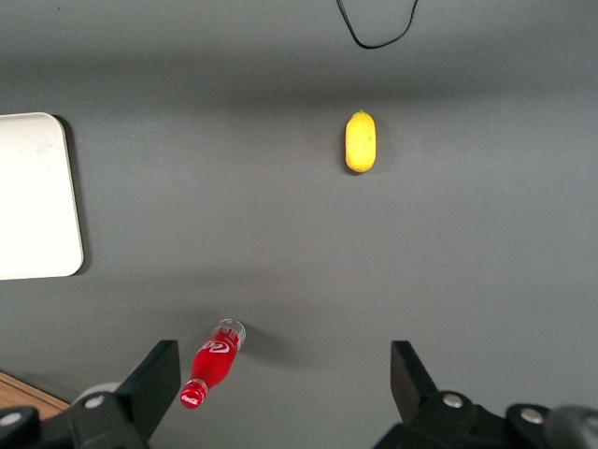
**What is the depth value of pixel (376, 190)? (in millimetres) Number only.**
568

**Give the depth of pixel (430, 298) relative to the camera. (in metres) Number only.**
0.590

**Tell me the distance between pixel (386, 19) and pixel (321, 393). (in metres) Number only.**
0.588

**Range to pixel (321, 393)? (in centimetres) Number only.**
61.8

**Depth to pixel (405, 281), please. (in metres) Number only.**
0.587

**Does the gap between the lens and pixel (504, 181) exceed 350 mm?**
yes

